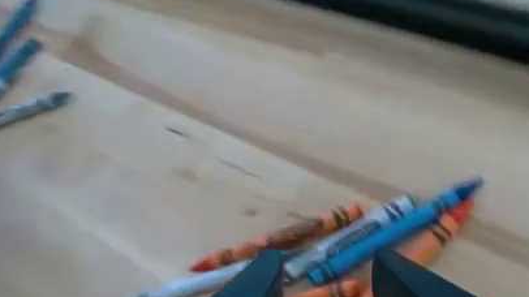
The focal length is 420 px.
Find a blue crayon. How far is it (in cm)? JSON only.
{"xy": [343, 262], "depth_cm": 19.6}
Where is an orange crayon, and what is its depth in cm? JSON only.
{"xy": [310, 229], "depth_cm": 20.8}
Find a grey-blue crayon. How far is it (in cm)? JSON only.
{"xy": [24, 14], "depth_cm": 32.2}
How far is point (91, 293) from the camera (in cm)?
23.0
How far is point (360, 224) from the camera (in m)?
0.200
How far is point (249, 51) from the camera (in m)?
0.259
